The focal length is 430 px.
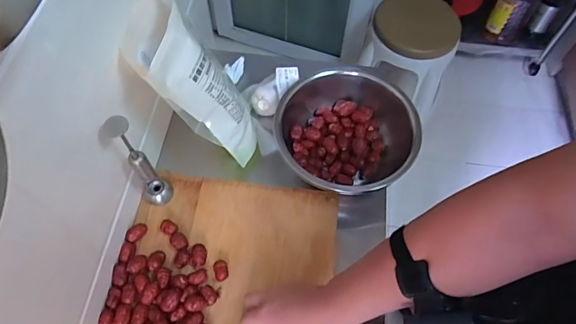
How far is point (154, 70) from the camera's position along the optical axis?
0.531 meters

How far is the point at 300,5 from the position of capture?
170.7cm

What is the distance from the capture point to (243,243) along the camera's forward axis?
2.149 feet

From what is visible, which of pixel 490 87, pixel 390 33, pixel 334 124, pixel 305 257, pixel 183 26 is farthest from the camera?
pixel 490 87

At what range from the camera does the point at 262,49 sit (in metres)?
1.964

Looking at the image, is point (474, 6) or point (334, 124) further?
point (474, 6)

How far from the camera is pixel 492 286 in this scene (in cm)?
40.6

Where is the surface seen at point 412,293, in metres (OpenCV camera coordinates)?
(0.123, 0.131, 0.424)

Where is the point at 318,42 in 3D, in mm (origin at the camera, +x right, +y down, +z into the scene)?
(132, -510, 1816)

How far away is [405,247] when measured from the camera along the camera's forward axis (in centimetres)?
43.3

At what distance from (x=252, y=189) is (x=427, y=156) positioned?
41.06 inches

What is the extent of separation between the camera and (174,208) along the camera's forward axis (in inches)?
27.05

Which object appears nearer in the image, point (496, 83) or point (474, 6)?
point (474, 6)

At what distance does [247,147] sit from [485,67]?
154.4cm

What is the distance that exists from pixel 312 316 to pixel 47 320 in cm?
37.6

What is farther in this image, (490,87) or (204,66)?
(490,87)

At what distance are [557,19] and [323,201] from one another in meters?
1.615

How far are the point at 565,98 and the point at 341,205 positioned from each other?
1.625m

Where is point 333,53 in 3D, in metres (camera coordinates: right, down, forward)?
(0.196, -0.468, 1.839)

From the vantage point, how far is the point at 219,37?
6.454ft

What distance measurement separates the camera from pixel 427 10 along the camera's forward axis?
1.388m

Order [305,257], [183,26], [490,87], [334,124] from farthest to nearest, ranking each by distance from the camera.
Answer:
1. [490,87]
2. [334,124]
3. [305,257]
4. [183,26]

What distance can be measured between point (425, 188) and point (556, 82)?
2.949 ft
